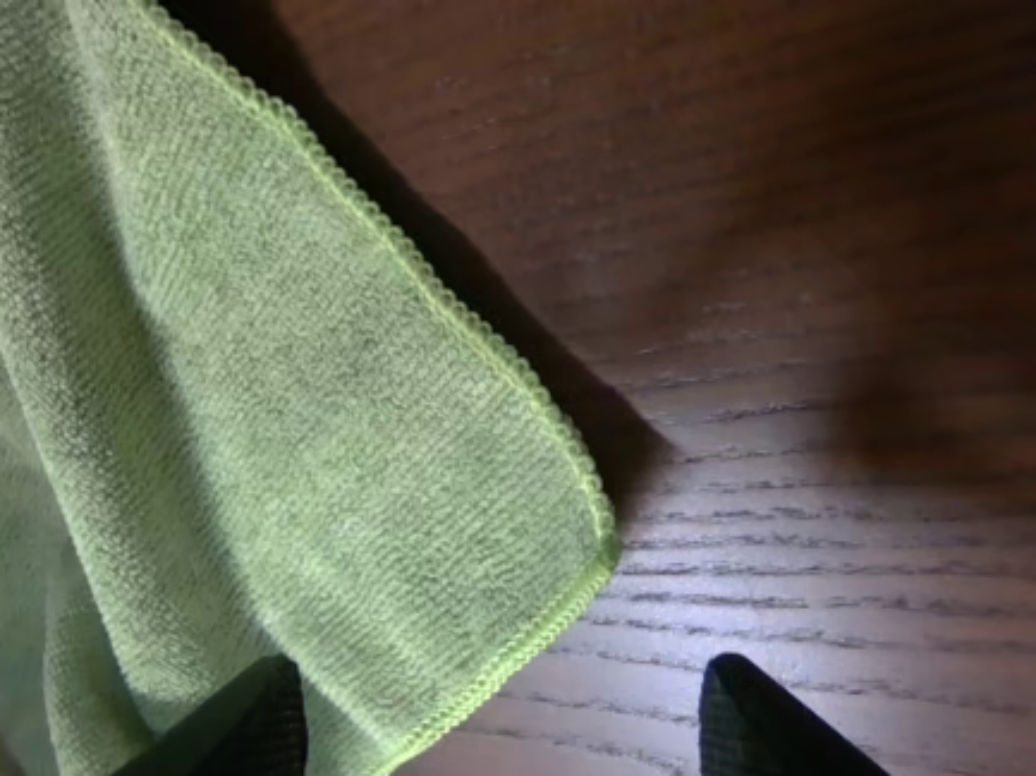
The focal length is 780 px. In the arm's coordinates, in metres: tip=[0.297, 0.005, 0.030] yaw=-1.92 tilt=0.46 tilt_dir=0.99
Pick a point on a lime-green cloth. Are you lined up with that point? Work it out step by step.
Lime-green cloth: pixel (151, 446)
Going straight down, the gripper lands at: (589, 580)
Error right in the image ≈ -0.097 m
Error up in the image ≈ 0.007 m
Image right, in the arm's axes = (cos(yaw), sin(yaw)) = (cos(-1.92), sin(-1.92)) = (-0.342, -0.940)
Image up, in the arm's axes = (-sin(yaw), cos(yaw)) = (0.940, -0.342)
Move = error right × image right + error up × image up = -0.097 × (-0.342, -0.940) + 0.007 × (0.940, -0.342) = (0.040, 0.089) m
New position = tip + move = (0.297, 0.005) + (0.040, 0.089) = (0.337, 0.094) m
Length of the move = √(0.040² + 0.089²) = 0.098 m
Lined up (within 0.02 m)? 0.098 ≥ 0.02, so no
